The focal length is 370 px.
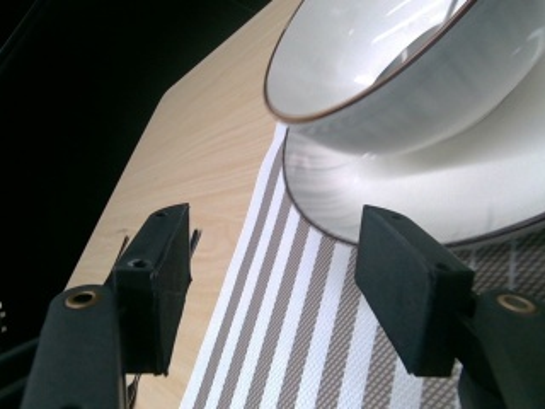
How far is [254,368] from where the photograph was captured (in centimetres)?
20.1

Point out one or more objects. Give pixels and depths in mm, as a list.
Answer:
- bowl (407, 77): 112 mm
- plate (476, 190): 150 mm

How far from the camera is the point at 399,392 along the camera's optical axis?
14.2 cm

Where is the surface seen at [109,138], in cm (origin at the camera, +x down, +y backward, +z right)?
(-23.3, -126.7, -57.8)

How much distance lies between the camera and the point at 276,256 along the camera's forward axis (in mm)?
232

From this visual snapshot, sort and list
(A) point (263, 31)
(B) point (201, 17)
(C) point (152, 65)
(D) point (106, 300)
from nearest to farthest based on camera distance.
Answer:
1. (D) point (106, 300)
2. (A) point (263, 31)
3. (C) point (152, 65)
4. (B) point (201, 17)

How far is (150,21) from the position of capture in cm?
138.0

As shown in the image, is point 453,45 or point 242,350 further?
point 242,350

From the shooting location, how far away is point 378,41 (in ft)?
0.625

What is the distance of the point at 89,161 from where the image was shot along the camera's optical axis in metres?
1.215

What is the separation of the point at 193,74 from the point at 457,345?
0.661m

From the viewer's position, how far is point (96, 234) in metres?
0.630

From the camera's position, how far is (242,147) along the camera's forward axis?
0.348m

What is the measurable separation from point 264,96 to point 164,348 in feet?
0.419

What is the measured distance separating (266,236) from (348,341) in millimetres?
99

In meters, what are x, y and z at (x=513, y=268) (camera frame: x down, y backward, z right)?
(0.022, -0.134, 0.082)

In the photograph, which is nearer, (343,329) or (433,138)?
(433,138)

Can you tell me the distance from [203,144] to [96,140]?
38.20 inches
